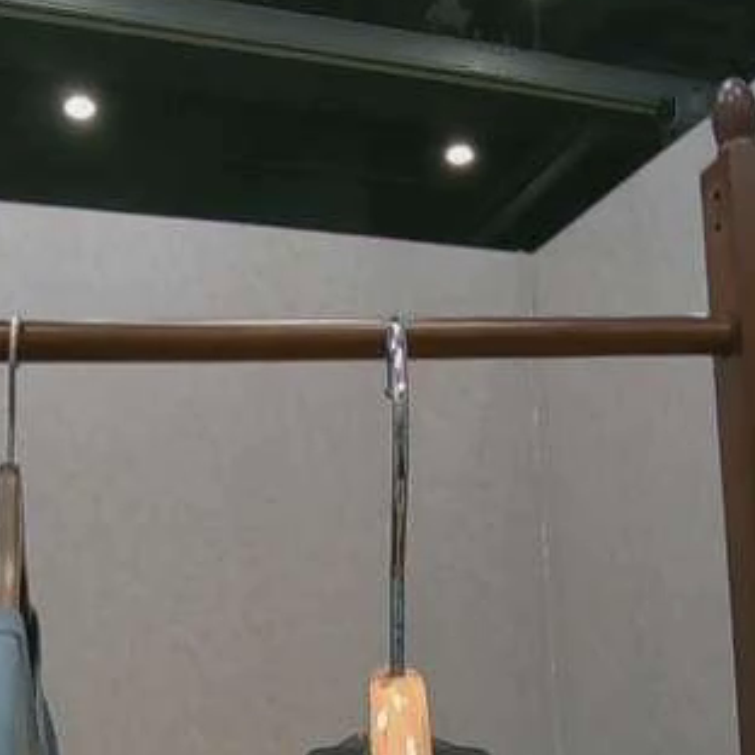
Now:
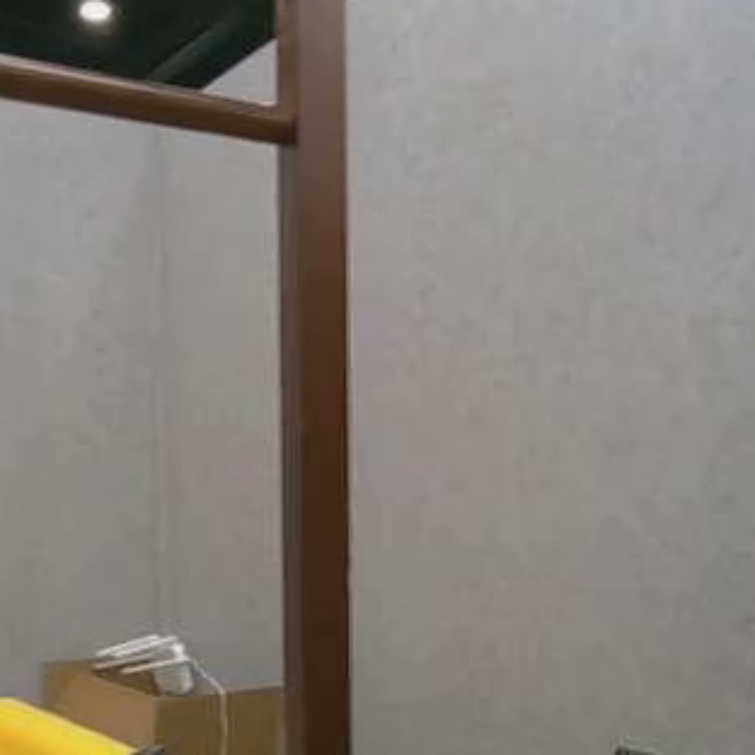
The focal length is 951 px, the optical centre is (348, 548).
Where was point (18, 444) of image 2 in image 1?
[407, 583]
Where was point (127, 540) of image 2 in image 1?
[514, 675]
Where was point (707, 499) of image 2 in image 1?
out of view
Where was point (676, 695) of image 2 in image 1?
out of view
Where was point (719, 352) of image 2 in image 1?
out of view
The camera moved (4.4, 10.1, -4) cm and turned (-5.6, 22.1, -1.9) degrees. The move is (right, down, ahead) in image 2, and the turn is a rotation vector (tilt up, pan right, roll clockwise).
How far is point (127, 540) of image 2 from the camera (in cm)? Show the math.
Match in image 1: (514, 675)
Lens distortion: small
Without the rotation = (514, 675) rotated by (5.6, -22.1, 1.9) degrees = (140, 580)
Shift in y = 580 - 540 = 40 px
Pixels from centre = 580 - 548 = 32 px
Depth = (focal length * move down - pixels from centre * move ahead) / shift = (951 * 10.1 - 32 * (-4)) / 40 = (9605.1 - (-128)) / 40 = 9733.1 / 40 = 243.3 cm
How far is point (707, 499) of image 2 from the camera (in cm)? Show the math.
Match in image 1: out of view, so can't triangulate
Depth ≈ 121.0 cm
